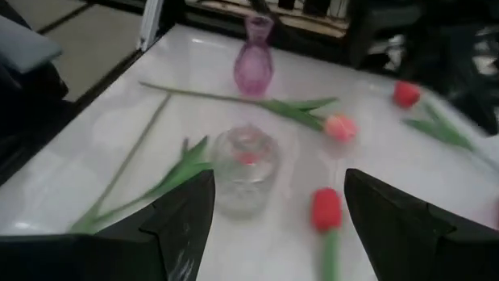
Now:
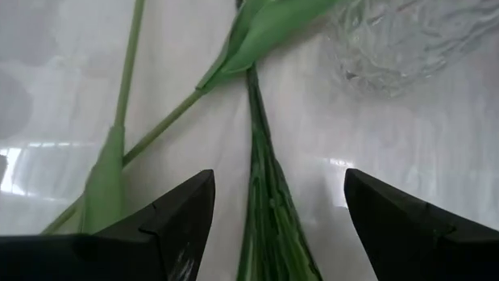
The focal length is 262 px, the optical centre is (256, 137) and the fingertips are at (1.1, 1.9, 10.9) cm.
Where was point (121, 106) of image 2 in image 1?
[106, 190]
